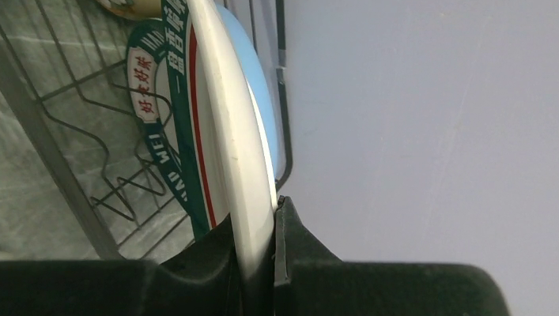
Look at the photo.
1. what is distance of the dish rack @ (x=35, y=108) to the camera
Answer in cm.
about 27.0 cm
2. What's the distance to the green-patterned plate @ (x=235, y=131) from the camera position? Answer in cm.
about 10.4 cm
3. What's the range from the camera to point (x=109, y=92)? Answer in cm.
about 32.3 cm
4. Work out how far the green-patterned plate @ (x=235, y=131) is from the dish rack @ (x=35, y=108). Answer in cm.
about 24.7 cm
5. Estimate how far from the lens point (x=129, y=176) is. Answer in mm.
about 368 mm
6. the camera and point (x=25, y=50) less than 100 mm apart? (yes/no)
no
